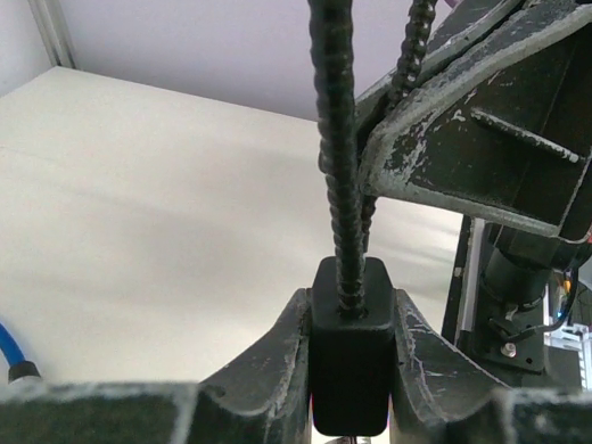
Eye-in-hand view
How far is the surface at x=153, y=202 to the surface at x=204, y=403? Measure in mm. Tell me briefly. Approximately 606 millimetres.
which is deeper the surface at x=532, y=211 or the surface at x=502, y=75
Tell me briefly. The surface at x=532, y=211 is further.
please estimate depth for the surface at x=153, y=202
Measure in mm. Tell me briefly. It's 624 millimetres away.
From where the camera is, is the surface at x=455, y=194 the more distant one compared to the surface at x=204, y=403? yes
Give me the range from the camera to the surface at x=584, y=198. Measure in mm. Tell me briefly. Maybe 139 millimetres.
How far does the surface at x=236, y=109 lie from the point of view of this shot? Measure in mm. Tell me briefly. It's roughly 791 millimetres from the lens.
